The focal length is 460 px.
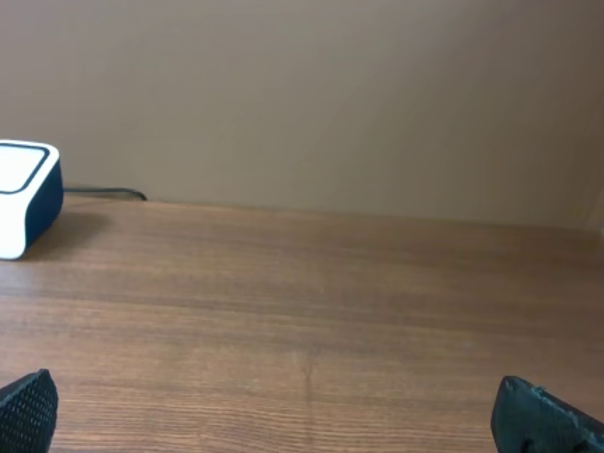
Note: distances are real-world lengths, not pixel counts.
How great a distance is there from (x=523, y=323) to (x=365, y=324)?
0.168m

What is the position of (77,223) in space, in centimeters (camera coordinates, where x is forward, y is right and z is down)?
(52.9, -27.0, -0.3)

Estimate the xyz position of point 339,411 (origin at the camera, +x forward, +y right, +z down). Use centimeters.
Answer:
(32.9, 2.7, 13.4)

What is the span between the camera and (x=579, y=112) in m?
0.624

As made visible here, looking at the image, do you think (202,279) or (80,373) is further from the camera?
(202,279)

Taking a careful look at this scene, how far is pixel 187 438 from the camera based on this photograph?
0.290m

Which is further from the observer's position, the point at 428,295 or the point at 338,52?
the point at 338,52

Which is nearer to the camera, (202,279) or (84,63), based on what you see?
(202,279)

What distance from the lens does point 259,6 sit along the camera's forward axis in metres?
0.524

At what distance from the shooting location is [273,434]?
0.996ft

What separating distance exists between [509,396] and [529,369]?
1.180 feet

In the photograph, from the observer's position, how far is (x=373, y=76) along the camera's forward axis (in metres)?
0.574

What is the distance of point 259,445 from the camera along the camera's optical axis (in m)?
0.294

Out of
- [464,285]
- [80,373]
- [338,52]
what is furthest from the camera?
[338,52]

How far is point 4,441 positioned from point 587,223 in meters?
0.790

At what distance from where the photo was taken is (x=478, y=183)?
0.656 metres

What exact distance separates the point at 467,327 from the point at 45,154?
477mm

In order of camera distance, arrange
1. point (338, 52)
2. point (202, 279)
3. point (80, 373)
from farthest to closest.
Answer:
1. point (338, 52)
2. point (202, 279)
3. point (80, 373)

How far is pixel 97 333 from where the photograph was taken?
1.203ft

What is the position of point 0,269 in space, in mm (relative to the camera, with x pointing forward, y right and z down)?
(427, -297, 43)

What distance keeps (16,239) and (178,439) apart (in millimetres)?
280

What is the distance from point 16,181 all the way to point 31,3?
0.212 meters

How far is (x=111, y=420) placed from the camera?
293 millimetres
